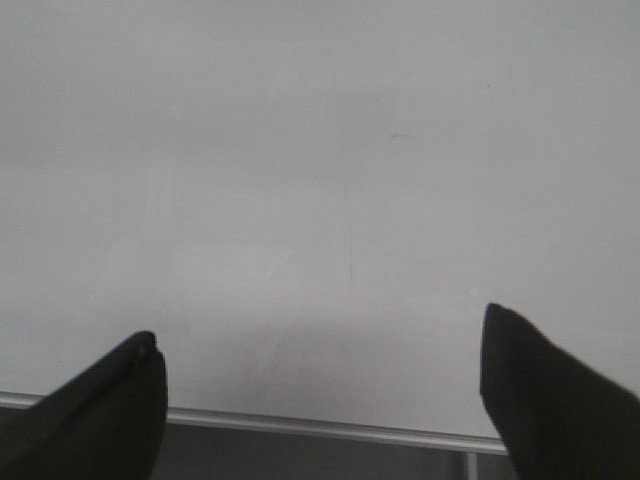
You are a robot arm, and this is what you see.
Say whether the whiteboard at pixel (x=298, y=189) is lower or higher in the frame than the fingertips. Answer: Higher
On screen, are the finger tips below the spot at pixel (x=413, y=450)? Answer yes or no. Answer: No
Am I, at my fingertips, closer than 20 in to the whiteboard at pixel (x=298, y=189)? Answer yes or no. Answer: Yes
